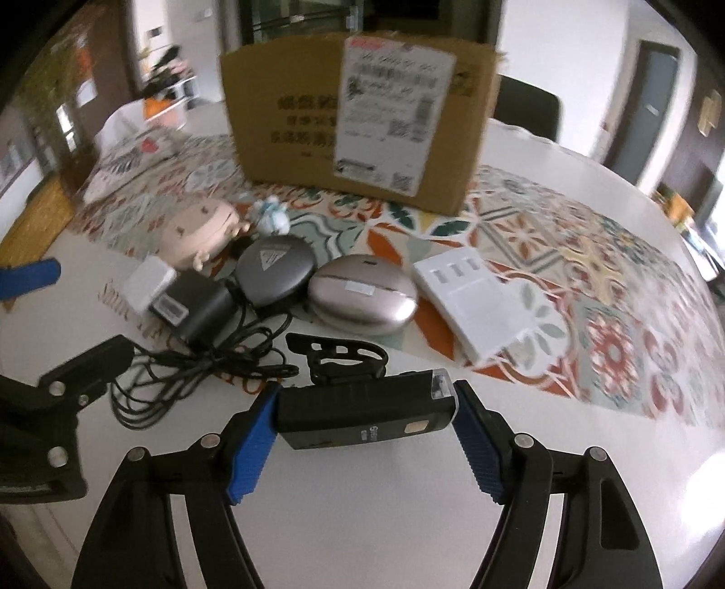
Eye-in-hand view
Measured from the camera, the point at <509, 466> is 6.3 centimeters away.
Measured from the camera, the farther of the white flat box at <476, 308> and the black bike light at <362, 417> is the white flat box.
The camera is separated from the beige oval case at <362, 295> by 14.8 centimeters.
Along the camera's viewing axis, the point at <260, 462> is 8.2 centimeters out.
